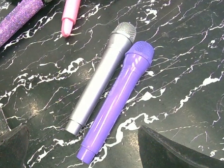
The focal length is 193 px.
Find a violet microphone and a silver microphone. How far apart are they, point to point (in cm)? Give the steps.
Violet microphone: at (118, 100), depth ≈ 32.1 cm
Silver microphone: at (102, 80), depth ≈ 34.3 cm
Difference in the image plane ≈ 4.4 cm
Depth difference = 34.3 - 32.1 = 2.2 cm
Total distance = √(difference in the image plane² + depth difference²) = √(4.4² + 2.2²) = 4.9 cm
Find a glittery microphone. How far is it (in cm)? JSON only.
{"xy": [13, 26], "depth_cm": 45.3}
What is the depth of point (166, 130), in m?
0.318
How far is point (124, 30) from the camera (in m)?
0.354
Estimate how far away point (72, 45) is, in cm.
42.7
